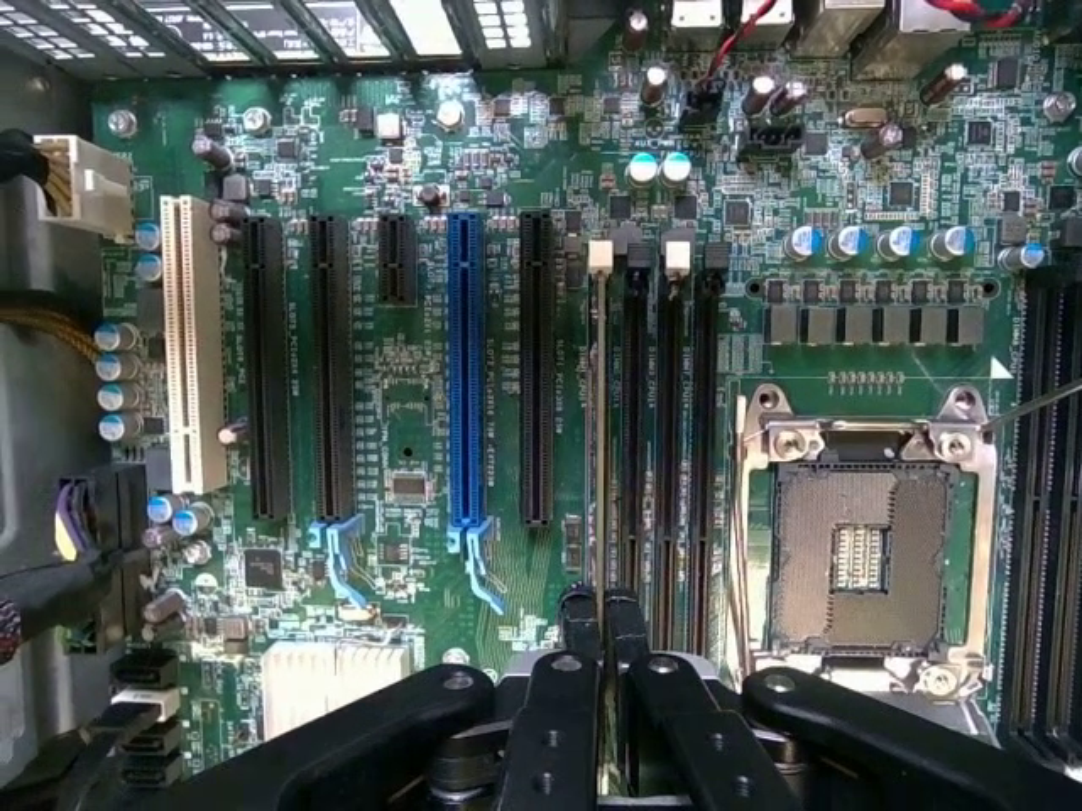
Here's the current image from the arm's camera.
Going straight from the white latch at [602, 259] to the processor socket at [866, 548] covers 11.5cm.
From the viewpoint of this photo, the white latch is 17.8cm away.
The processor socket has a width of 4.8cm.
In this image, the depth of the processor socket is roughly 19.6cm.
